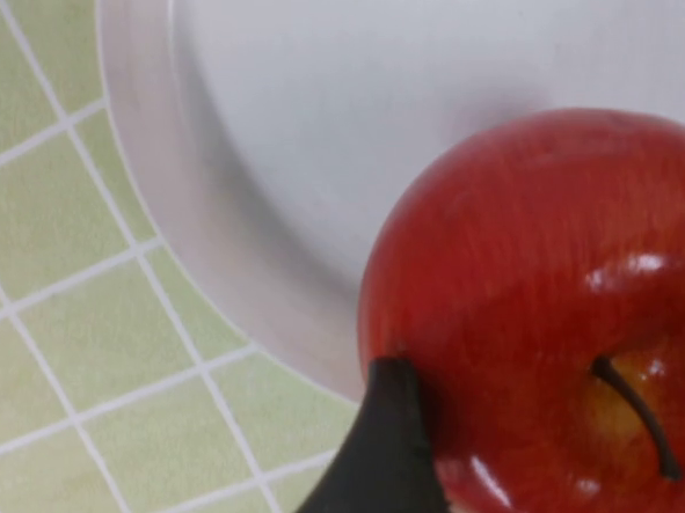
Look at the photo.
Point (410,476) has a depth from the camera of 75mm.
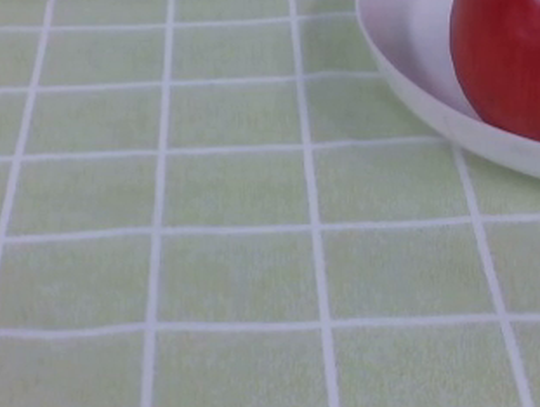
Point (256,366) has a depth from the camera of 278mm.
